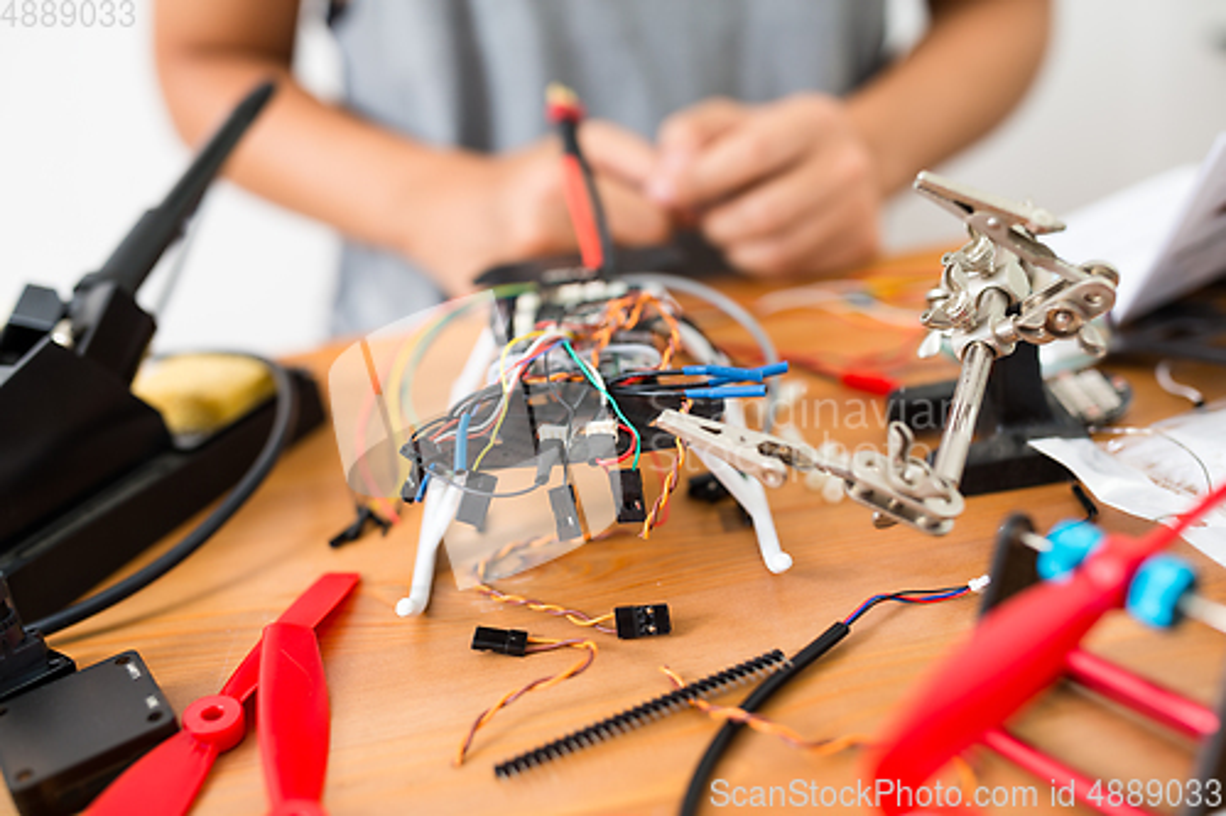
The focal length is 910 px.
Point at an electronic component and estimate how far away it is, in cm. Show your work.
Position in the image: (643, 714)
Edge pixels: (494, 773), (783, 657)
Size in the image = sqrt((783 - 494)**2 + (773 - 657)**2) = 311 px
True size ~ 6.3 cm
Distance from the camera = focal length * true size / size in the image = 910 * 6.3 / 311 = 18.4 cm
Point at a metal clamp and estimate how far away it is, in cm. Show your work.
Position in the image: (861, 481)
Edge pixels: (653, 422), (962, 503)
Size in the image = sqrt((962 - 653)**2 + (503 - 422)**2) = 319 px
True size ~ 6.3 cm
Distance from the camera = focal length * true size / size in the image = 910 * 6.3 / 319 = 18.0 cm
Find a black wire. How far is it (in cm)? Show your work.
Position in the image: (202, 528)
Edge pixels: (52, 633), (297, 403)
Size in the image = sqrt((297 - 52)**2 + (633 - 403)**2) = 336 px
True size ~ 9.8 cm
Distance from the camera = focal length * true size / size in the image = 910 * 9.8 / 336 = 26.5 cm
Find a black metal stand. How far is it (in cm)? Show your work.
Position in the image: (999, 425)
Edge pixels: (891, 398), (1085, 434)
Size in the image = sqrt((1085 - 891)**2 + (434 - 398)**2) = 197 px
True size ~ 5.2 cm
Distance from the camera = focal length * true size / size in the image = 910 * 5.2 / 197 = 24.0 cm
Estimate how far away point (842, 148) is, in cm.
40.3
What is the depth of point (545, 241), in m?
0.411
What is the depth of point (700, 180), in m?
0.396
